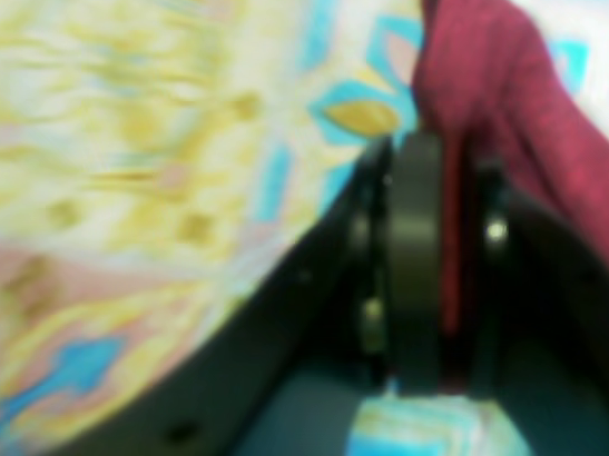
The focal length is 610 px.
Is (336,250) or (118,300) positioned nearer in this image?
(336,250)

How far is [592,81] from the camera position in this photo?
13.0 cm

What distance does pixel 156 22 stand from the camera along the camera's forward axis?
0.529 feet

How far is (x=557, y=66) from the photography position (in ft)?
0.429

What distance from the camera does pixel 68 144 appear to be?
165 millimetres

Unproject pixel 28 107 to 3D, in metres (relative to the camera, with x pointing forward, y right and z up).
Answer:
(0.168, -0.066, 0.030)

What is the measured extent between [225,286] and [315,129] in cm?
4.3

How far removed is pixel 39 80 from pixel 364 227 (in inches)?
4.30

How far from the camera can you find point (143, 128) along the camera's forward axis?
161mm

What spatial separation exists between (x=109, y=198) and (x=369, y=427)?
0.083 meters

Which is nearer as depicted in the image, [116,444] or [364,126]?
[116,444]

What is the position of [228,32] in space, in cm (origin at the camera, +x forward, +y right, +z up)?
(15.6, -1.7, 4.8)

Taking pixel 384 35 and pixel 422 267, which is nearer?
pixel 422 267

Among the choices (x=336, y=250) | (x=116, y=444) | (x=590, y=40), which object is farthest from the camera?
(x=590, y=40)

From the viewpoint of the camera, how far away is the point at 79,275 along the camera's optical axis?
0.532 ft

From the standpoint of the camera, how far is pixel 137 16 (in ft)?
0.533

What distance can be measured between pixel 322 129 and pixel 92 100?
2.28 inches

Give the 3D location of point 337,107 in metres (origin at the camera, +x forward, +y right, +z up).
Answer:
(0.148, 0.009, 0.029)

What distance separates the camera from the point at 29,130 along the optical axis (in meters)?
0.168

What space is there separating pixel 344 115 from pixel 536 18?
0.051 m

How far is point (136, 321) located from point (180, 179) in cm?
3.6

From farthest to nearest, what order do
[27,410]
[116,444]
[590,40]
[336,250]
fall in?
[27,410], [590,40], [336,250], [116,444]

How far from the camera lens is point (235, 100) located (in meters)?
0.154
